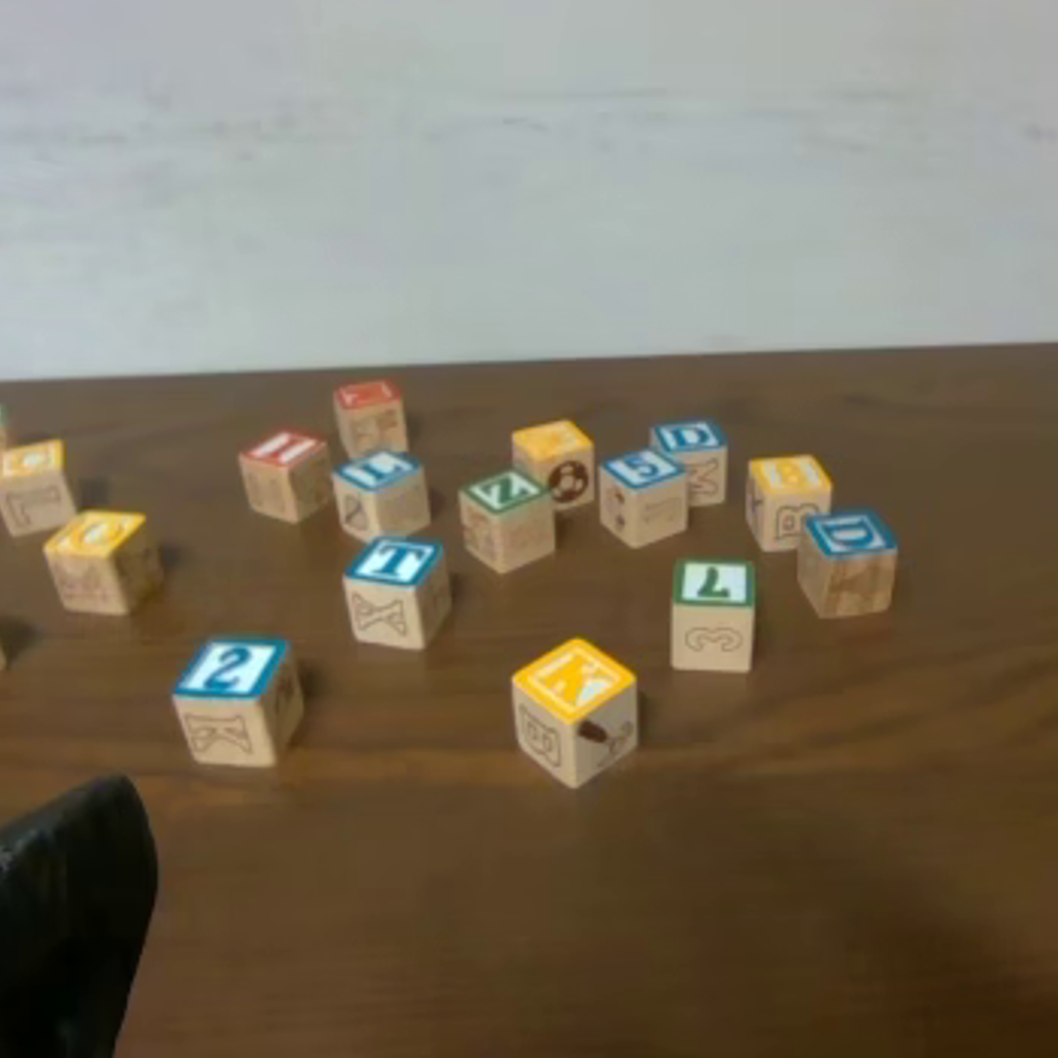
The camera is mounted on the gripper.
- Judging by the image, how wide do you think the plain-sided cube at (241, 698) is?
- 4.0 cm.
